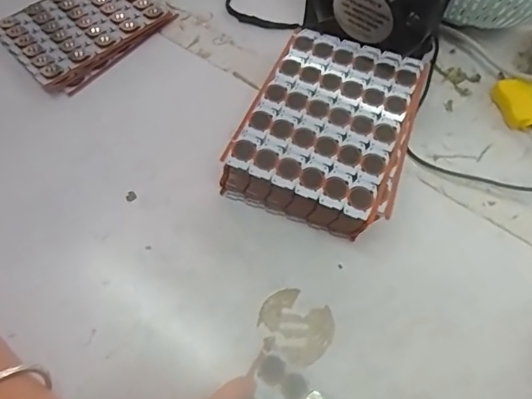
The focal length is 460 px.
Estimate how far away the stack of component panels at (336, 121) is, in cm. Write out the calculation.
Edges: (345, 39), (295, 219)
Real size: about 15.8 cm
Apparent size = sqrt((345 - 295)^2 + (219 - 39)^2) = 187 px
Depth = focal length * real size / apparent size = 460 * 15.8 / 187 = 38.9 cm
